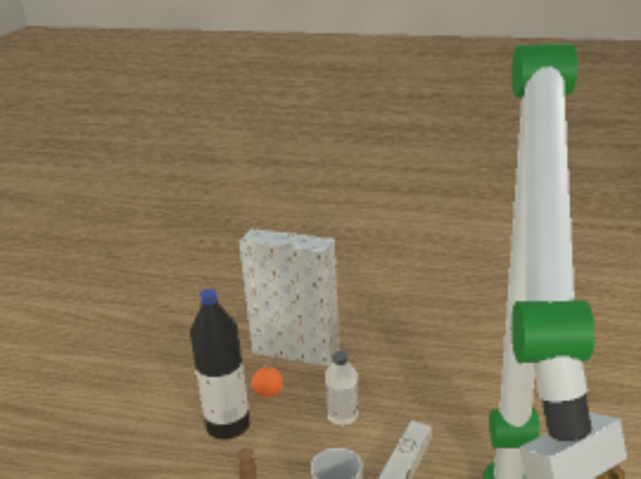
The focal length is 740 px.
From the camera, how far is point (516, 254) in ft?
3.548

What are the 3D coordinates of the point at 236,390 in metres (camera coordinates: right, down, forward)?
(-0.160, 0.289, 1.396)

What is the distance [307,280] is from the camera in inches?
60.58

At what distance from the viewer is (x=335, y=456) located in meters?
1.278

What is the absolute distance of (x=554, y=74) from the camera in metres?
0.959

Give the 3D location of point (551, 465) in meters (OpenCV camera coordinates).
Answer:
(0.239, 0.235, 0.743)

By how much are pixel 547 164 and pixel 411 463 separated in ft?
2.160

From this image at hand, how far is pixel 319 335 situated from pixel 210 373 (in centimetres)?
31.0

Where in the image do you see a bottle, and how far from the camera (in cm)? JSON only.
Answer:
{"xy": [343, 390], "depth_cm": 141.4}

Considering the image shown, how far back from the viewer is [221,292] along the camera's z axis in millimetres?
1931

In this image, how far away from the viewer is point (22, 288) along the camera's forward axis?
2003 millimetres

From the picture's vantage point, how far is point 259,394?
5.004 feet

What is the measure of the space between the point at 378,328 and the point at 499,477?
0.571 meters

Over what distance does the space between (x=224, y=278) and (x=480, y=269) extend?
0.689m

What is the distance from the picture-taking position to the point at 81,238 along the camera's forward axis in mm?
2251

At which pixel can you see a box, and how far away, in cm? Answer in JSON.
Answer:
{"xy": [402, 465], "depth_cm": 129.4}
